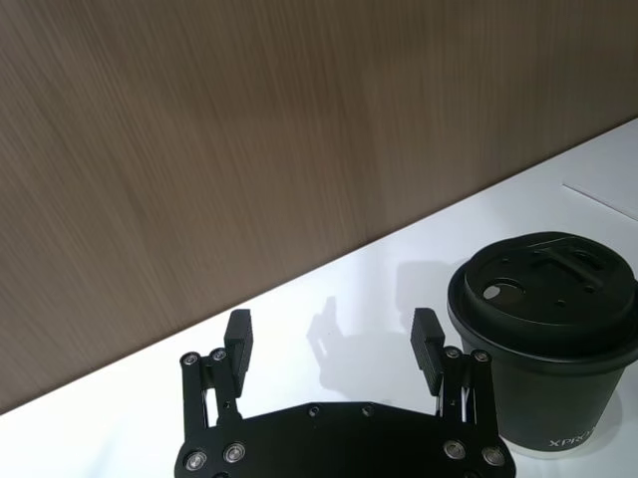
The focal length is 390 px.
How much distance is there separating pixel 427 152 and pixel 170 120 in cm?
27.5

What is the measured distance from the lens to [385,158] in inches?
16.63

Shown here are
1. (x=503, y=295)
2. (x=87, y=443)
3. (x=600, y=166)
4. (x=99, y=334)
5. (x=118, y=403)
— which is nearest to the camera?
(x=503, y=295)

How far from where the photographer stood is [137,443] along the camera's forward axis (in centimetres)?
28.8

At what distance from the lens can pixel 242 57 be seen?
31.9 cm

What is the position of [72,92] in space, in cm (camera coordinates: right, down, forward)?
(-17.5, -10.6, 27.7)

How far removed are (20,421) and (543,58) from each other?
2.166 ft

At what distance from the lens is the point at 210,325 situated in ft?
1.28

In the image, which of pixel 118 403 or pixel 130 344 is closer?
pixel 118 403

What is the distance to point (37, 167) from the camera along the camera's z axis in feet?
0.94

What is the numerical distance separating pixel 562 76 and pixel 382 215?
303 mm

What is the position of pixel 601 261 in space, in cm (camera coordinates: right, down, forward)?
(13.6, 1.0, 18.6)

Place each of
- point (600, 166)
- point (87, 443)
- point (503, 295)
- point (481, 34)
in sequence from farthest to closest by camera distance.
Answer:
point (600, 166) → point (481, 34) → point (87, 443) → point (503, 295)

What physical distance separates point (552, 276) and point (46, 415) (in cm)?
39.6

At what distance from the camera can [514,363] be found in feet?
0.57

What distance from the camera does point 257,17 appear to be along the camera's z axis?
0.31 metres

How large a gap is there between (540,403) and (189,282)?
0.30 meters

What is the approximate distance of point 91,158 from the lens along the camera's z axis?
0.30m

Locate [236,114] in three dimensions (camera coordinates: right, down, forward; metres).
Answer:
(-0.069, -0.109, 0.335)

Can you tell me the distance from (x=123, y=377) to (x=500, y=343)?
0.32 metres

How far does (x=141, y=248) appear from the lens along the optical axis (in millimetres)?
342

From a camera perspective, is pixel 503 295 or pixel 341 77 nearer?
pixel 503 295

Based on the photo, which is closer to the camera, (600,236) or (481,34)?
(600,236)
